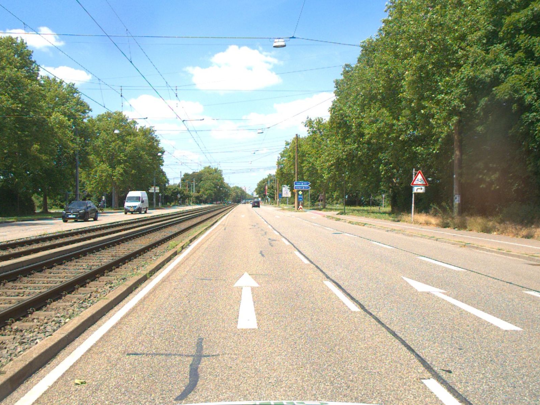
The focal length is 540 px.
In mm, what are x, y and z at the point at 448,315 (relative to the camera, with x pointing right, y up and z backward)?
(2494, -1503, -7713)

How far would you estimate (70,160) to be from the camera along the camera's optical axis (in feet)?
249

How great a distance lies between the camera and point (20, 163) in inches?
2156

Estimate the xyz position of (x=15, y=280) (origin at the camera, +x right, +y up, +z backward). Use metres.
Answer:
(-4.87, -1.43, -10.31)

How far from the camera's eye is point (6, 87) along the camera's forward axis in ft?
174

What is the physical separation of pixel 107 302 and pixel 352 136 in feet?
154

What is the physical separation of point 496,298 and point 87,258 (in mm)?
10285

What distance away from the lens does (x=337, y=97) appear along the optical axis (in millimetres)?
58548

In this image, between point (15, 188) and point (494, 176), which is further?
point (15, 188)

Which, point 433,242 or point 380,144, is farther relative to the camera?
point 380,144

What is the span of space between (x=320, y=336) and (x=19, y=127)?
5543 centimetres

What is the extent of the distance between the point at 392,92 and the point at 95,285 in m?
32.9

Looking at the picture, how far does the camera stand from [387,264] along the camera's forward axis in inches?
551

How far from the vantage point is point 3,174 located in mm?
65909

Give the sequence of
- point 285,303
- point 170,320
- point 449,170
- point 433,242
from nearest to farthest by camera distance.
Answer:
point 170,320 → point 285,303 → point 433,242 → point 449,170

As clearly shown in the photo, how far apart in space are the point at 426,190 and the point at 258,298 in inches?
1578

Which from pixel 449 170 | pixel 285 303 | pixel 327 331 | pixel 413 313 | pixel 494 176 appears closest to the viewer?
pixel 327 331

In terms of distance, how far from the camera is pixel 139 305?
316 inches

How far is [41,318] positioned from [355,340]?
13.3 feet

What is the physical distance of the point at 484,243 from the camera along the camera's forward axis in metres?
20.3

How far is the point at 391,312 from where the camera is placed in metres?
7.83

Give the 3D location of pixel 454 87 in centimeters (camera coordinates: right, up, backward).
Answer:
(818, 485, -2436)

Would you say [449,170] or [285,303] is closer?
[285,303]
